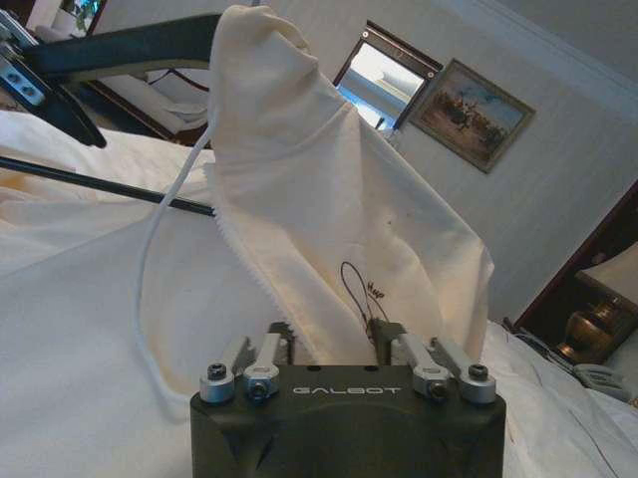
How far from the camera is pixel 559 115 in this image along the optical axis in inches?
123.44

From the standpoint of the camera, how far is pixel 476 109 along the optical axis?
3249 millimetres

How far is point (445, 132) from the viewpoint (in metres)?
3.325

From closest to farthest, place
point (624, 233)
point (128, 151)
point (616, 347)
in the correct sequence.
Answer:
point (128, 151), point (616, 347), point (624, 233)

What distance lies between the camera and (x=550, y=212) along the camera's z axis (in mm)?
3242

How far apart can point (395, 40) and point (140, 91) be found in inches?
83.92

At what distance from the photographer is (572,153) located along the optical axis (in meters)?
3.153

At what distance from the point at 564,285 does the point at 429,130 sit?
1696mm

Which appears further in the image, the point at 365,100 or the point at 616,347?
the point at 365,100

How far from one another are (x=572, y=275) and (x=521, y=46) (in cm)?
190.7

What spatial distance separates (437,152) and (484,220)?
71.7 centimetres

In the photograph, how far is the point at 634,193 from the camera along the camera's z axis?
3020 millimetres

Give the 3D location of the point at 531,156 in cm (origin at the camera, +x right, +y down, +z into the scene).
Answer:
(180.8, -70.6, 321.9)

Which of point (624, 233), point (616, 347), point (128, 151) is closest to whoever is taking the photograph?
point (128, 151)

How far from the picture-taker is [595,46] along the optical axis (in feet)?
9.355

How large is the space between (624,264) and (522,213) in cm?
135.0

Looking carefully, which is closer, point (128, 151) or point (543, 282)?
point (128, 151)

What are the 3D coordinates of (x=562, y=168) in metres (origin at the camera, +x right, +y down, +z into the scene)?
(2.046, -0.601, 3.183)

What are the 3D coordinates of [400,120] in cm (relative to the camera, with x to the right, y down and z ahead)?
(73.9, -104.0, 335.1)

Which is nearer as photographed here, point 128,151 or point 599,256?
point 128,151

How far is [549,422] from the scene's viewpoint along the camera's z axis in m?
0.722

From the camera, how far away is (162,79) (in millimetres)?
3666

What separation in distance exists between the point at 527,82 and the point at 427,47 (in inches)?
34.17
